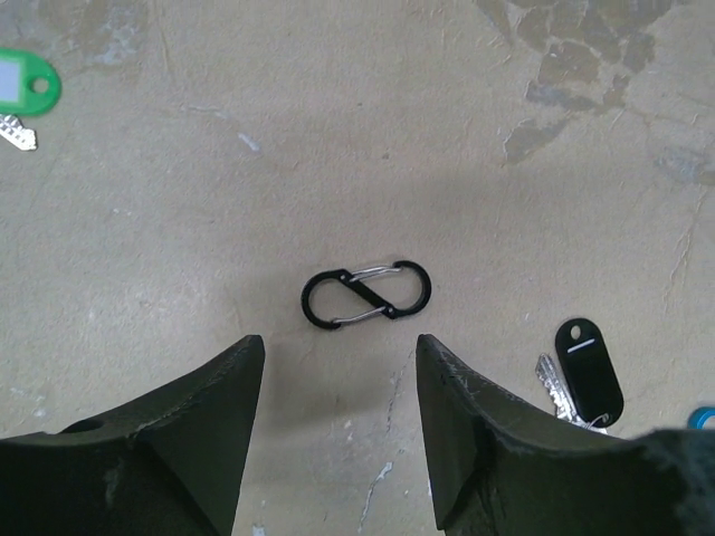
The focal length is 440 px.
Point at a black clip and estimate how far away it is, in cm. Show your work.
Pixel: (351, 279)
Edges: (301, 305), (430, 283)
Apparent size = √((430 − 301)² + (305 − 283)²) = 131 px
Real size ≈ 5.2 cm
Depth = focal length × real size / apparent size = 440 × 5.2 / 131 = 17.5 cm
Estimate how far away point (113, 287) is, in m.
0.157
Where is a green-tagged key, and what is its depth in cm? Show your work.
Pixel: (30, 86)
Edges: (30, 53), (30, 114)
Apparent size = 114 − 53 = 61 px
Real size ≈ 2.1 cm
Depth = focal length × real size / apparent size = 440 × 2.1 / 61 = 15.1 cm
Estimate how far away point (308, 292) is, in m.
0.168
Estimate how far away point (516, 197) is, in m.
0.185
